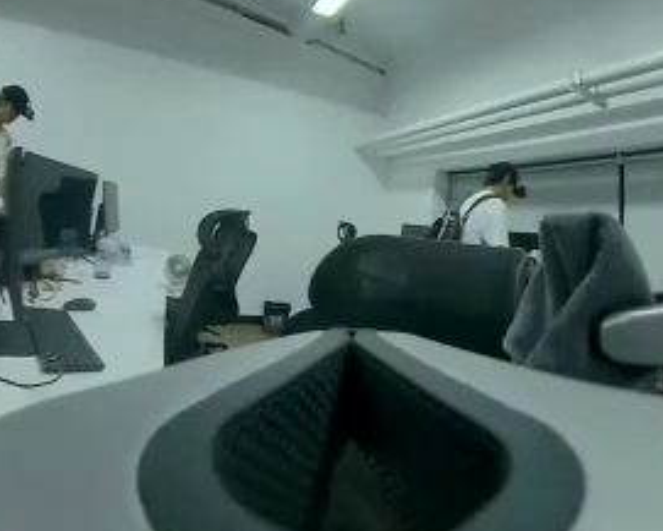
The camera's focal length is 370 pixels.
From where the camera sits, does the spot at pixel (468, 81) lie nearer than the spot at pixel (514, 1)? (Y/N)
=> N
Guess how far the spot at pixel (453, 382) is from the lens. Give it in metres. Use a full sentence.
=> In camera coordinates, the spot at pixel (453, 382) has a depth of 0.09 metres.
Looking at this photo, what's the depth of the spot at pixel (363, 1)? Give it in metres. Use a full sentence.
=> From the lens, the spot at pixel (363, 1) is about 2.97 metres away.
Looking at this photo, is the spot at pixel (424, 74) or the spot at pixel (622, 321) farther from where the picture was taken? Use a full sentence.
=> Of the spot at pixel (424, 74) and the spot at pixel (622, 321), the more remote from the camera is the spot at pixel (424, 74).
